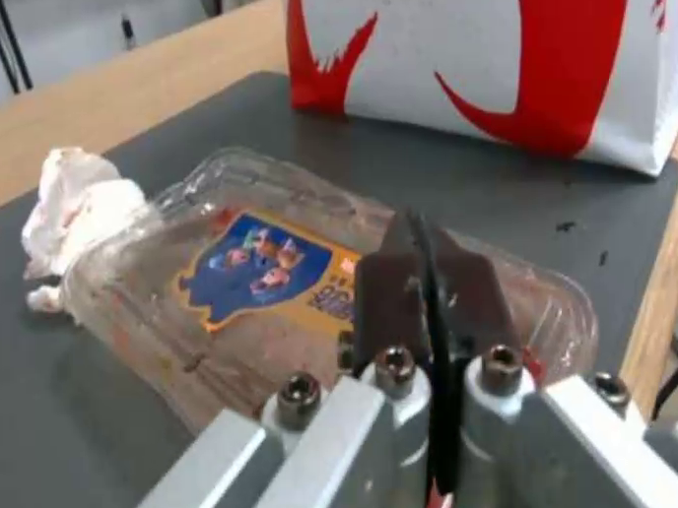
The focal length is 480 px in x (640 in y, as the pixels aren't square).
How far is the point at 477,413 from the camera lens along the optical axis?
0.287 ft

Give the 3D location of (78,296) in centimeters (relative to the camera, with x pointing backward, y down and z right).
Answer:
(-22.5, 1.4, -11.8)

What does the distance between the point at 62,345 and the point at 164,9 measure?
331.5 cm

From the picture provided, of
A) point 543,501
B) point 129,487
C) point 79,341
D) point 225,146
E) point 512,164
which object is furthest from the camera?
point 225,146

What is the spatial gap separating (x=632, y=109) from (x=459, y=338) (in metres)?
0.217

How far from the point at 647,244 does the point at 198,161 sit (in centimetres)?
29.5

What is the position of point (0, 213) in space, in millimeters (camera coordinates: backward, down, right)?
(-343, -21, -233)

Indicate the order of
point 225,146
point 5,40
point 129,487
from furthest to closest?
1. point 5,40
2. point 225,146
3. point 129,487

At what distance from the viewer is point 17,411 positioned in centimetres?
21.2

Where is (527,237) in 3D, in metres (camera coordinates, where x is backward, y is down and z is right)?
(-0.245, -0.007, 0.099)

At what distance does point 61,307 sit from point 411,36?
22.6 cm

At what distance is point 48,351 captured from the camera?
0.236 metres

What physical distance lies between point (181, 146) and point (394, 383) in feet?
1.117

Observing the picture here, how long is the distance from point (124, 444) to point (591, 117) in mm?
262

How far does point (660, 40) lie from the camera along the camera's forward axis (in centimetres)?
23.2

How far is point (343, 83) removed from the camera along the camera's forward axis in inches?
14.28

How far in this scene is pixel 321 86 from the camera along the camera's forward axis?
1.253 ft

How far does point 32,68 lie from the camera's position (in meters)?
2.649

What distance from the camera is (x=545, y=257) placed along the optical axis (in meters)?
0.231

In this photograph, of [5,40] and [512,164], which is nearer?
[512,164]

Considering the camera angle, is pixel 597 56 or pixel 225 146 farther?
pixel 225 146

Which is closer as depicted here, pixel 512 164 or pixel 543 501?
pixel 543 501

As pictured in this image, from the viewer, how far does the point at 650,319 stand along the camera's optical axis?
203 mm
